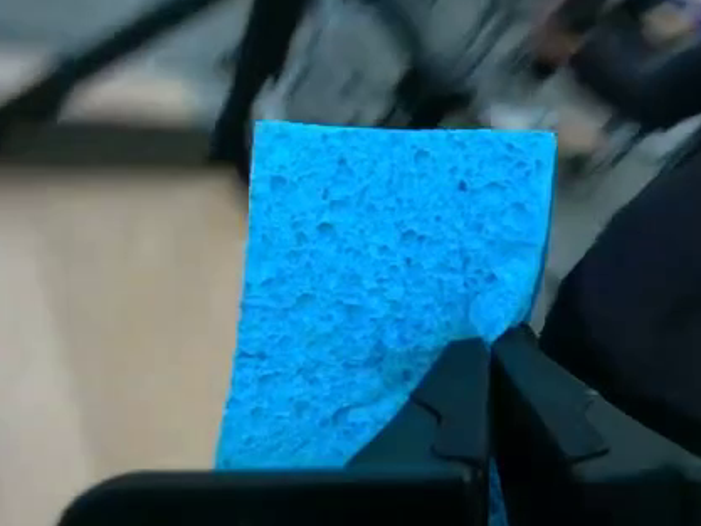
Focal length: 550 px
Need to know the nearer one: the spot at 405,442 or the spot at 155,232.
the spot at 405,442
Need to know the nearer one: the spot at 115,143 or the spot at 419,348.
the spot at 419,348
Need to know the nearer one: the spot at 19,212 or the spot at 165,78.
the spot at 19,212
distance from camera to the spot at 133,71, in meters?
0.578 metres
